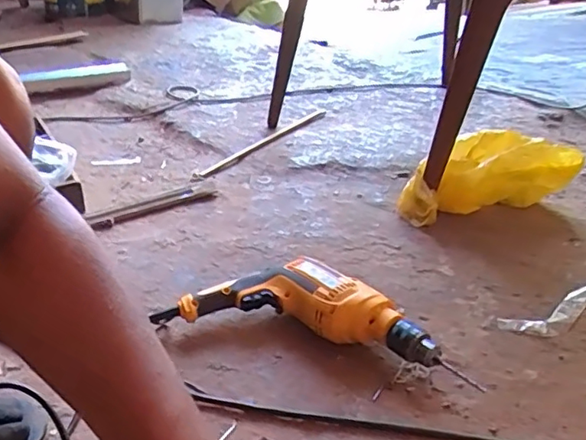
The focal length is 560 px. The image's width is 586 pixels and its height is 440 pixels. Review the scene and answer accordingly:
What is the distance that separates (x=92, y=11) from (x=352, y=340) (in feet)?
6.718

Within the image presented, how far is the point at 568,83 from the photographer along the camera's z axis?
199.9 centimetres

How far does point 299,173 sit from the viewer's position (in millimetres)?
1201

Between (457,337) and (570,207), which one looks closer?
(457,337)

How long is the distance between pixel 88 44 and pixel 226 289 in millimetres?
1497

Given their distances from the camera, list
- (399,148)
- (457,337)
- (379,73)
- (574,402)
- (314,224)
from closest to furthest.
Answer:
(574,402)
(457,337)
(314,224)
(399,148)
(379,73)

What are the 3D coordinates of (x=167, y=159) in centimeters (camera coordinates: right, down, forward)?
(-28.1, -13.5, 124.9)

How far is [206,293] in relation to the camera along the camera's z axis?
0.729 meters

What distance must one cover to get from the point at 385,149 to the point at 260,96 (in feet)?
1.468

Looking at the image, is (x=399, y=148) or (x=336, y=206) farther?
(x=399, y=148)

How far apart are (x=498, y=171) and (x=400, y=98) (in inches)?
25.35

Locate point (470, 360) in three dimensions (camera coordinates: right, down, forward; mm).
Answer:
(212, 169, 696)

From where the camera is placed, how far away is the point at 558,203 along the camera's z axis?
3.523 ft

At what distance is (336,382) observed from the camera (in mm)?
658

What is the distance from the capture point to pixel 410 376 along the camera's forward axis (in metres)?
0.665

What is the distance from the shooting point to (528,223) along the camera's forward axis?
1.018 meters

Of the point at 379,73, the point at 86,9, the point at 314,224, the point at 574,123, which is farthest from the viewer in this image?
the point at 86,9

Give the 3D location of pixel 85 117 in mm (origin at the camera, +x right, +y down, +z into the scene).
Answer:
(-547, -270, 1447)

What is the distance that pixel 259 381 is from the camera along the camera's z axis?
2.142 feet

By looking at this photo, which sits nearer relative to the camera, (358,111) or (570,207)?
(570,207)

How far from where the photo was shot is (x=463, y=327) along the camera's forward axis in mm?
749

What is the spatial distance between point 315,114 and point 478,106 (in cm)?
42.9

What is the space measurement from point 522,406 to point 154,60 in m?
1.574
